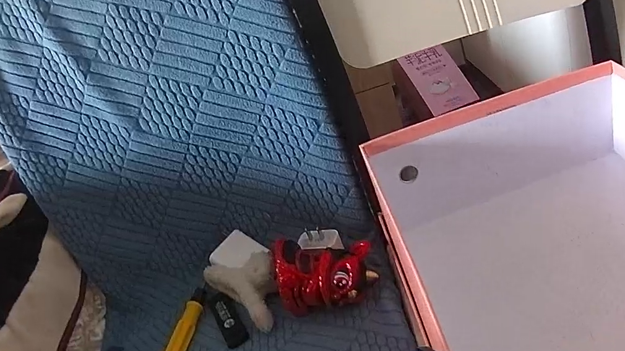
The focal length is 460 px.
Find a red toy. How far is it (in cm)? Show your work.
Position in the image: (323, 277)
Endpoints: (274, 277), (379, 277)
Span in the image = 379 - 274 = 105 px
True span ≈ 9.7 cm
Distance = focal length × true span / span in the image = 460 × 9.7 / 105 = 42.5 cm
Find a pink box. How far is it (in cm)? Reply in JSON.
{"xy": [570, 227], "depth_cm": 38.0}
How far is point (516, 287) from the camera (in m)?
0.36
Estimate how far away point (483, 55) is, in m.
1.21
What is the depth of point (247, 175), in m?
0.48
